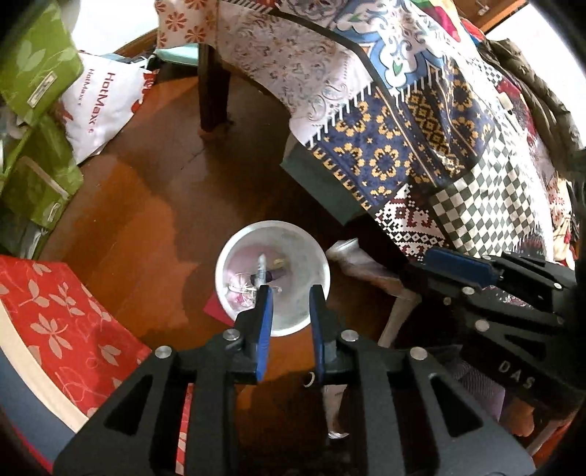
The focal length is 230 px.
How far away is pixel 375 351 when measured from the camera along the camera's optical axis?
0.223 feet

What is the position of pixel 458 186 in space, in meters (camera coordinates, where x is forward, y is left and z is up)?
(0.213, -0.199, 0.060)

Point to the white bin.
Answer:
(234,252)

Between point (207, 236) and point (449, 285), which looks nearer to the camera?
point (449, 285)

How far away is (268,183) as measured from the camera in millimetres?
574

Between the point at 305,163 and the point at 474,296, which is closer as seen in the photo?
the point at 474,296

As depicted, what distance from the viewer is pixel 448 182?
21.9 centimetres

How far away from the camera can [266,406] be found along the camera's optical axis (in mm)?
472

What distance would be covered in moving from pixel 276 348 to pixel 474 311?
0.518 meters

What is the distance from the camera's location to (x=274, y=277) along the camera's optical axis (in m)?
0.498

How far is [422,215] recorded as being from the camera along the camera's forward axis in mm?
261

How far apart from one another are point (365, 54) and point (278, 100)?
4.96 inches

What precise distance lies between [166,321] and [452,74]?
27.39 inches

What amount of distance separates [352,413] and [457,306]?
0.076 meters

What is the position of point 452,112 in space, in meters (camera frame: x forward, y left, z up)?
(0.189, -0.192, 0.149)

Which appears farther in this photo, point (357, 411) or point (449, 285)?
point (449, 285)

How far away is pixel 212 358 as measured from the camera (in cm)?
6.4

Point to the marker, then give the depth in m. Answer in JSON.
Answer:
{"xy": [262, 269], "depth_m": 0.493}

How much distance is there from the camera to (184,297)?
46.9cm
